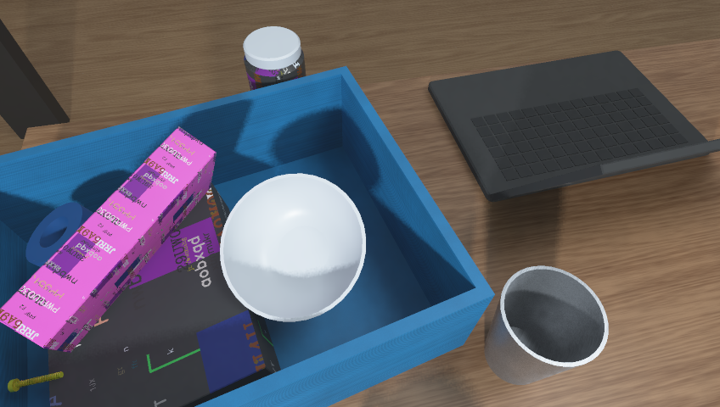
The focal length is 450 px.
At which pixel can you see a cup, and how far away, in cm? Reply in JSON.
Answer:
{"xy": [544, 326], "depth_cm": 42.5}

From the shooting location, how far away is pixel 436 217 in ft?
1.27

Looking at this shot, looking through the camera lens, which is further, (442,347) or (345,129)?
(345,129)

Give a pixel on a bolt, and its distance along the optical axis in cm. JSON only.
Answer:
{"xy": [18, 384], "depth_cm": 35.1}

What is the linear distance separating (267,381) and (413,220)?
0.656ft

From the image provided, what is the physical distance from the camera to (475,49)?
72.39 inches

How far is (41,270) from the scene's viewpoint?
0.30 m

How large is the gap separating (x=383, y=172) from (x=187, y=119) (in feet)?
0.69

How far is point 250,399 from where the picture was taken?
0.30 meters

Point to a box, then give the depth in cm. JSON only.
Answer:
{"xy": [111, 246], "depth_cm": 32.0}

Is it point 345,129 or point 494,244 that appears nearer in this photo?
point 494,244

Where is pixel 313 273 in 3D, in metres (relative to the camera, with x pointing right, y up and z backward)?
(-0.042, -0.063, -0.407)

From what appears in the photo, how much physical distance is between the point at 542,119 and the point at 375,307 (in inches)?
14.00

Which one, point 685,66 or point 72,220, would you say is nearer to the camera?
point 72,220

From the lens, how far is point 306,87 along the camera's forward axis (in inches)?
19.34

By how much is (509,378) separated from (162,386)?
0.972ft

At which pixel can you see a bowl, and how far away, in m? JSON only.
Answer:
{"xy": [293, 248], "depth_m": 0.415}

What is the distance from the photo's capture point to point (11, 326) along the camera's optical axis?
0.933 ft

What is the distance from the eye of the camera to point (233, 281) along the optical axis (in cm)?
37.6

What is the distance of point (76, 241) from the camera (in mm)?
313

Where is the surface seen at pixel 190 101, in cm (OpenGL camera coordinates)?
(-61.5, 37.1, -163.0)
